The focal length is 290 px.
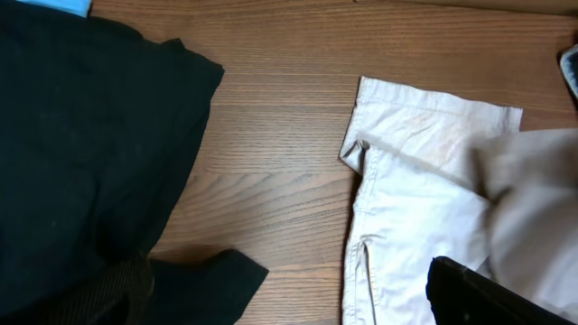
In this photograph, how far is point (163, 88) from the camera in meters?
0.352

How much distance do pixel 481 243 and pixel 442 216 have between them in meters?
0.078

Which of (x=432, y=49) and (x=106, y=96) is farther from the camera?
(x=432, y=49)

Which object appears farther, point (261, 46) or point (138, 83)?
point (261, 46)

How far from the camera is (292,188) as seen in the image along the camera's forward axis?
15.36 inches

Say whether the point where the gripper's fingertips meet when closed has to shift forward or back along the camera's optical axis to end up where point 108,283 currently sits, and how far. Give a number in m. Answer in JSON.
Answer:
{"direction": "back", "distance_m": 0.022}

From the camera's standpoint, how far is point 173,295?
34.3cm

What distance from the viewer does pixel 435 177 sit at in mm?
405

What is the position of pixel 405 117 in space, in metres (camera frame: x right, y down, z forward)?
(0.168, -0.067, 0.425)

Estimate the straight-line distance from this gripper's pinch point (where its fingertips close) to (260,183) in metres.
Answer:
0.290

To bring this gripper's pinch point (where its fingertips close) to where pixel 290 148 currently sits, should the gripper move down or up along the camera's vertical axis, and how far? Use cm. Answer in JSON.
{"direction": "up", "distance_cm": 5.4}

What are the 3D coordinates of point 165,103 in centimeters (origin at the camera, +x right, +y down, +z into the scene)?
(-15.0, -7.3, 35.3)

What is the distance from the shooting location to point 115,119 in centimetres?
34.2

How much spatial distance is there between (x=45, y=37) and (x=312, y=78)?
1.030ft

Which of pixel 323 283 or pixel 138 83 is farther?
pixel 323 283

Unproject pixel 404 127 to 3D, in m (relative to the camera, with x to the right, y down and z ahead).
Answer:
(0.166, -0.052, 0.424)

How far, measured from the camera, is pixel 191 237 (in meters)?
0.363

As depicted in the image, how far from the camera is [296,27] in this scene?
16.06 inches

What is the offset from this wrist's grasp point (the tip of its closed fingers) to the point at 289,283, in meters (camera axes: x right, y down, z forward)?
(0.001, 0.121, 0.284)

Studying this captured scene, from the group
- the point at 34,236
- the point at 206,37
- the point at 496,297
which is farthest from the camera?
the point at 206,37

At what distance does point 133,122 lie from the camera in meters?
0.347

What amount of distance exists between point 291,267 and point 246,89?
0.241 meters

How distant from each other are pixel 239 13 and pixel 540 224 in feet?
1.608

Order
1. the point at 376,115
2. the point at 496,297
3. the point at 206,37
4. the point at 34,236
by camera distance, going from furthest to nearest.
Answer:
the point at 376,115 > the point at 206,37 > the point at 34,236 > the point at 496,297

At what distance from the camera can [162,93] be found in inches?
13.85

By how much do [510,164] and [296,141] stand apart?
311 mm

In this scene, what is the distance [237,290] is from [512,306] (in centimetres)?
33.9
